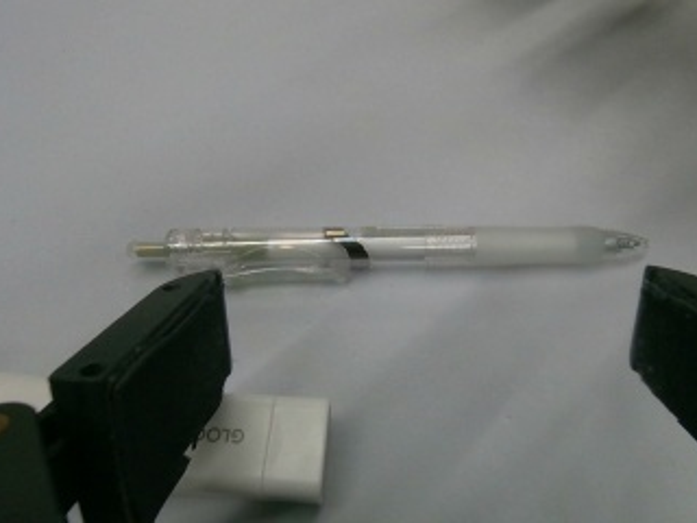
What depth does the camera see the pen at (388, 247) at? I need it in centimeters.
The pen at (388, 247) sits about 13.9 cm away.

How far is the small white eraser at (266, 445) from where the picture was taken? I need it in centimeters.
It's about 9.8 cm away.

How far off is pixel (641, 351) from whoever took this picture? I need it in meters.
Maybe 0.083 m.

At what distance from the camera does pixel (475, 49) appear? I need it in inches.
It's roughly 7.5 in from the lens.

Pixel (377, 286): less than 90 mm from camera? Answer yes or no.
no

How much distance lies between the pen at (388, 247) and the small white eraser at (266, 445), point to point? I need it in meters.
Around 0.065 m, point to point.

